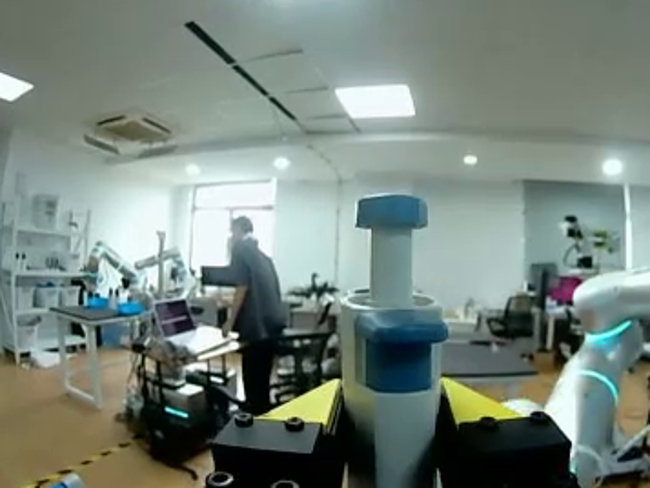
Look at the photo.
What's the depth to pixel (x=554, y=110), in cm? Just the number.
283.7

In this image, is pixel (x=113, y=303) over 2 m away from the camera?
Yes

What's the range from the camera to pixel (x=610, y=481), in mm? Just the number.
1443

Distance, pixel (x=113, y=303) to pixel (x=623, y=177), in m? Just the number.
6.198

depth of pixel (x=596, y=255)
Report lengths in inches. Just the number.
79.1

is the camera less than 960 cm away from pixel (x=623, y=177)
Yes

